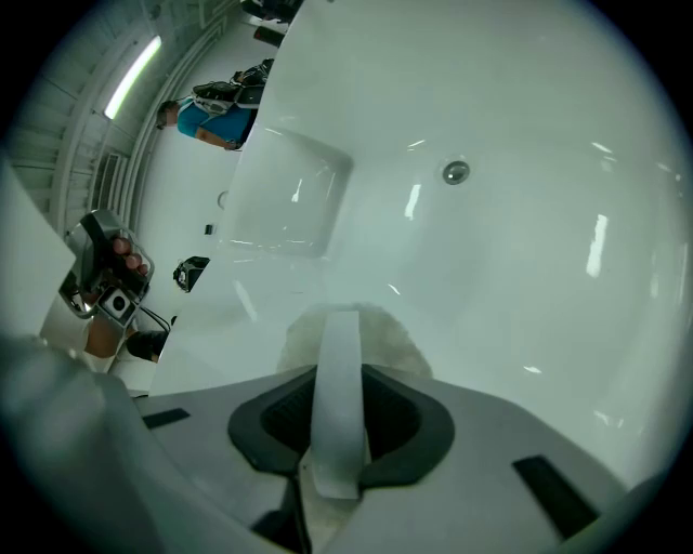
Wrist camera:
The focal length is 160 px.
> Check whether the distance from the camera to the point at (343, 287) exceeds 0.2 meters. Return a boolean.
True
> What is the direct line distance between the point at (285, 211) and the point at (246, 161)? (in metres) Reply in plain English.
Roughly 0.299 meters.
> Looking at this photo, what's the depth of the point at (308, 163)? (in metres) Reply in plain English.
About 0.612 meters from the camera.
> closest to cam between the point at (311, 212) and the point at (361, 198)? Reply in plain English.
The point at (361, 198) is closest.
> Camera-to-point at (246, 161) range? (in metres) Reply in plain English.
It's about 0.553 meters away.
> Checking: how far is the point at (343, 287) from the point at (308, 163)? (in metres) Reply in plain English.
It comes to 0.563 meters.
